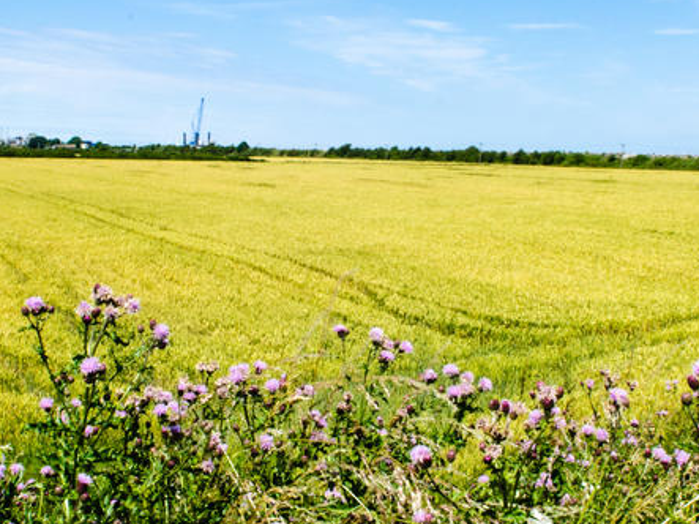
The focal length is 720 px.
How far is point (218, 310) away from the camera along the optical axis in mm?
12159

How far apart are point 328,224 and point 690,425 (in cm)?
1986

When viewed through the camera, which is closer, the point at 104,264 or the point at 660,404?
the point at 660,404

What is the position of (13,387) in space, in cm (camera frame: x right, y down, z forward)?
(-413, 155, 878)

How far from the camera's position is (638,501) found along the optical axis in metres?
3.05

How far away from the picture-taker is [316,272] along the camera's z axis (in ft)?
54.2

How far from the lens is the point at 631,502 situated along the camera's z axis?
3.15 meters

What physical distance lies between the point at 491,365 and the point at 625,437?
18.9 ft

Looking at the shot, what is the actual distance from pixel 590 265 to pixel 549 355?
808cm

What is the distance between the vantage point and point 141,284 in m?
14.2

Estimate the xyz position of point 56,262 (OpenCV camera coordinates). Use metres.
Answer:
(-6.82, 0.03, 16.67)

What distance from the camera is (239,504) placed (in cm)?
255

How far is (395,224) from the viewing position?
25.9m

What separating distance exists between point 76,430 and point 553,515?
5.62 feet

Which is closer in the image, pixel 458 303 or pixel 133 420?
pixel 133 420

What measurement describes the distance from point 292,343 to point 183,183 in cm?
3760

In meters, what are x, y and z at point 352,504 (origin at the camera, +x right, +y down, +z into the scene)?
(0.01, 0.88, 2.60)

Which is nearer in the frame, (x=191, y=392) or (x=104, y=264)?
(x=191, y=392)

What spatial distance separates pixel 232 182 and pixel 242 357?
134 feet

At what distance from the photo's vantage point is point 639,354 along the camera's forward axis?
1024 cm

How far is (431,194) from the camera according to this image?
41835 millimetres

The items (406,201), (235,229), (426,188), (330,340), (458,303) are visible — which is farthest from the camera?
(426,188)

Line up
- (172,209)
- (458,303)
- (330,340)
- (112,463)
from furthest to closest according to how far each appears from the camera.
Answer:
(172,209), (458,303), (330,340), (112,463)
